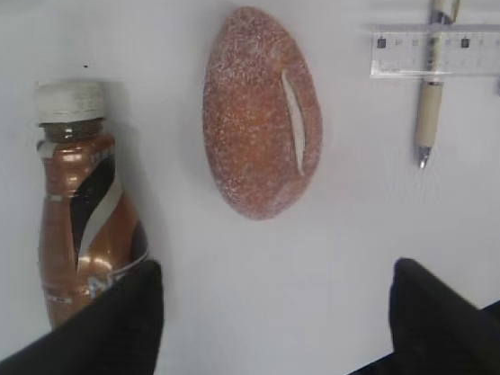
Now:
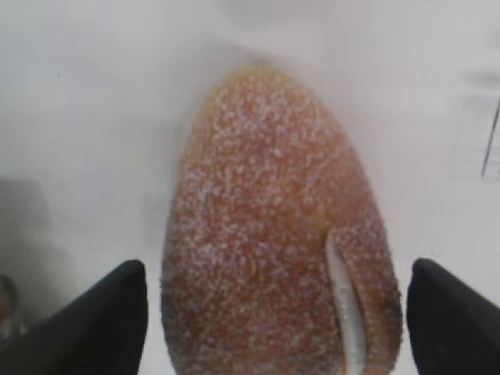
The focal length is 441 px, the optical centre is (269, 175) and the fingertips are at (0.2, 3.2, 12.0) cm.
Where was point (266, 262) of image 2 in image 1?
[253, 75]
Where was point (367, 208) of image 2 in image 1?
[300, 60]
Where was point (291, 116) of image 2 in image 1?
[263, 22]
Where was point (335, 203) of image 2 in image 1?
[285, 56]
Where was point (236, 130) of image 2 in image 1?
[239, 26]
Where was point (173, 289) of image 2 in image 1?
[210, 96]
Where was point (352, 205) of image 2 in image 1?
[292, 57]
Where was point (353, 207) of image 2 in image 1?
[293, 58]
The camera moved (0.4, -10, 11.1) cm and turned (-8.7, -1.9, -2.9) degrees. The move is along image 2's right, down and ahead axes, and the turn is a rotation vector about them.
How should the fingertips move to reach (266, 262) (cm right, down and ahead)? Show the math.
Match in image 1: (253, 75)
Lens distortion: small
Without the rotation = (253, 75) rotated by (8.7, 1.9, 2.9) degrees = (274, 1)
Parallax in y = 1 − 262 = -261 px
Pixels from centre = 1 − 175 = -174 px
Depth = (focal length × move down − pixels from centre × move ahead) ÷ parallax = (441 × (-10) − (-174) × 11.1) ÷ (-261) = (-4410 − (-1931.4)) ÷ (-261) = -2478.6 ÷ (-261) = 9.5 cm
Right of the camera = (x − centre x) × depth ÷ focal length = (266 − 269) × 9.5 ÷ 441 = -0.1 cm
Down from the camera = (y − centre y) × depth ÷ focal length = (262 − 175) × 9.5 ÷ 441 = 1.9 cm
From the fingertips = (right, down, depth) − fingertips = (-0.1, 1.9, 9.5) − (0.2, 3.2, 12.0) = (-0.3, -1.3, -2.5) cm
Would the fingertips close on that exact spot? no
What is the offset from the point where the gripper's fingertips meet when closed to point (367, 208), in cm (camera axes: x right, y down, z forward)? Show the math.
Match in image 1: (300, 60)
Lens distortion: small
Without the rotation = (300, 60) rotated by (8.7, 1.9, 2.9) degrees = (325, -13)
Parallax in y = -13 − 208 = -221 px
Pixels from centre = -13 − 175 = -188 px
Depth = (focal length × move down − pixels from centre × move ahead) ÷ parallax = (441 × (-10) − (-188) × 11.1) ÷ (-221) = (-4410 − (-2086.8)) ÷ (-221) = -2323.2 ÷ (-221) = 10.5 cm
Right of the camera = (x − centre x) × depth ÷ focal length = (367 − 269) × 10.5 ÷ 441 = 2.3 cm
Down from the camera = (y − centre y) × depth ÷ focal length = (208 − 175) × 10.5 ÷ 441 = 0.8 cm
From the fingertips = (right, down, depth) − fingertips = (2.3, 0.8, 10.5) − (0.2, 3.2, 12.0) = (2.1, -2.4, -1.5) cm
Would the fingertips close on that exact spot? no
